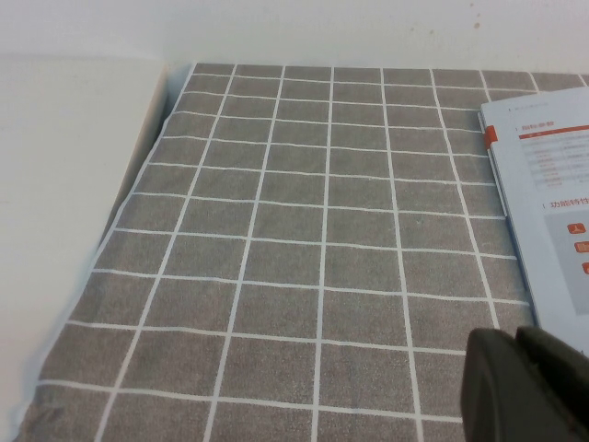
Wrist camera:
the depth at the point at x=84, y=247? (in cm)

34.9

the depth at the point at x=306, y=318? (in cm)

30.8

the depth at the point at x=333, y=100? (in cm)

50.9

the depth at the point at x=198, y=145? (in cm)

44.3

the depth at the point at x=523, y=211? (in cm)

37.3

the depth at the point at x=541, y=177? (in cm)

39.4

